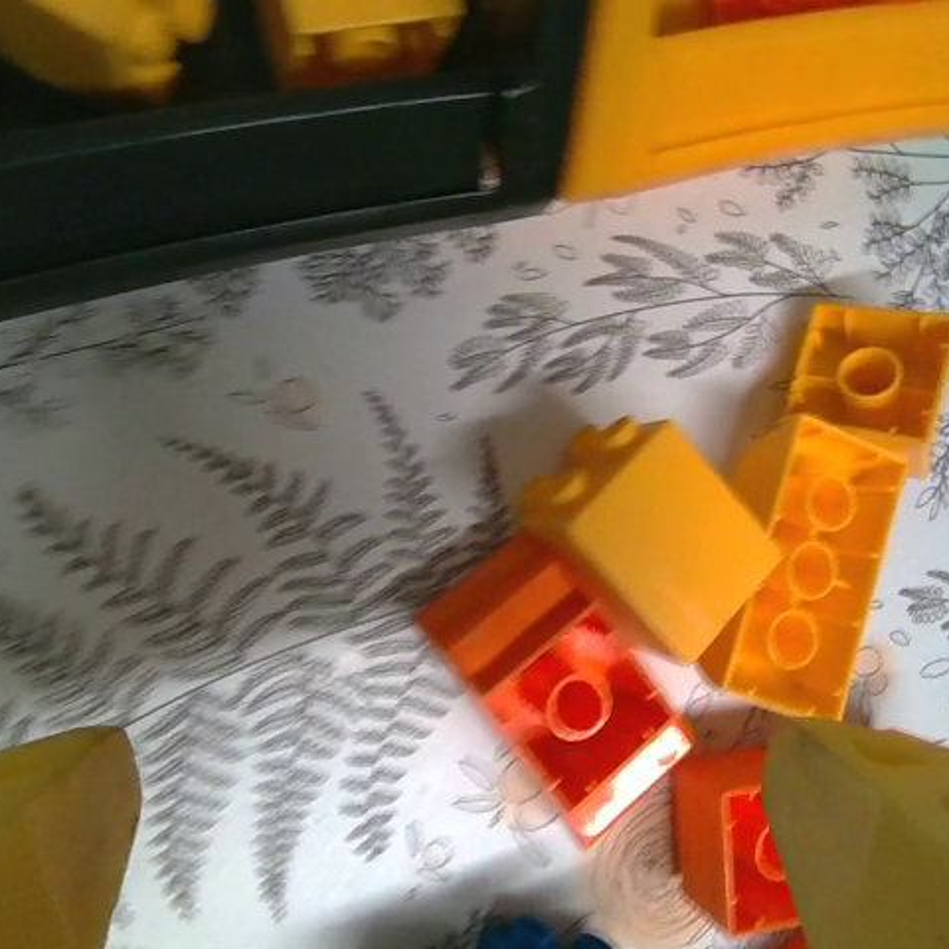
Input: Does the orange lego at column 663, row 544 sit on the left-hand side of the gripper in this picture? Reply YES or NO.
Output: NO
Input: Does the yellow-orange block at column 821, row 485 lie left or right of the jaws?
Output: right
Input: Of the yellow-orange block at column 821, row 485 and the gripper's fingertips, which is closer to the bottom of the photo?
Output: the gripper's fingertips
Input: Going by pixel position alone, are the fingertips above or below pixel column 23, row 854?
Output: above
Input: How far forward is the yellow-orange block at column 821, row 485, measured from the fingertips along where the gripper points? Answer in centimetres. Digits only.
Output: 8.6
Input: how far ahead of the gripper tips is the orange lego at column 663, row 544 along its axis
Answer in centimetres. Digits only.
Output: 6.0
